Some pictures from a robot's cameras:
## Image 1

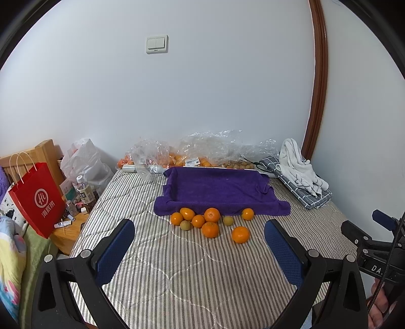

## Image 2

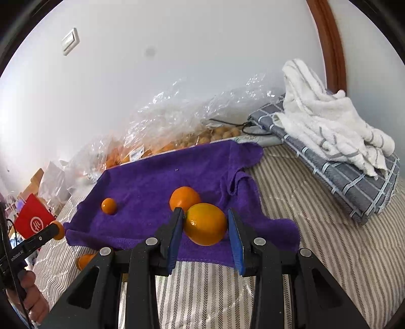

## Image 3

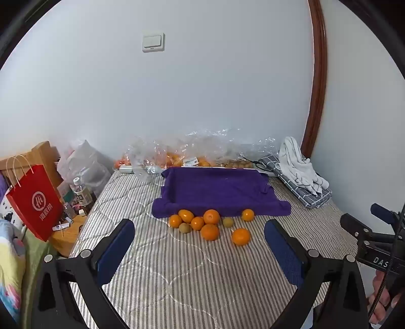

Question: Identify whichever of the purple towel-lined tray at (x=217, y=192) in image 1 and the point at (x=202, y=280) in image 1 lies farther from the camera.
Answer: The purple towel-lined tray at (x=217, y=192) in image 1

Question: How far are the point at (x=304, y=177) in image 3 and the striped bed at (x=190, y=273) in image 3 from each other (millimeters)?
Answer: 500 millimetres

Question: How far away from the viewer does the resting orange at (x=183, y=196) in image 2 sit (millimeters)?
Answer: 194 millimetres

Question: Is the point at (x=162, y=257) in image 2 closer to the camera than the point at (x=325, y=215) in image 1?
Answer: Yes

